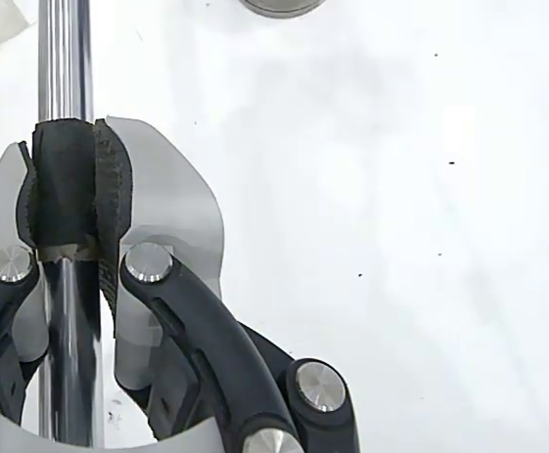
the point at 77,234 depth value: 9.8 cm.
depth of the point at 449,281: 24.0 cm.
dist the point at 18,88 to the point at 440,428: 26.1 cm.
the point at 440,428/the point at 318,374 closer to camera: The point at 318,374.
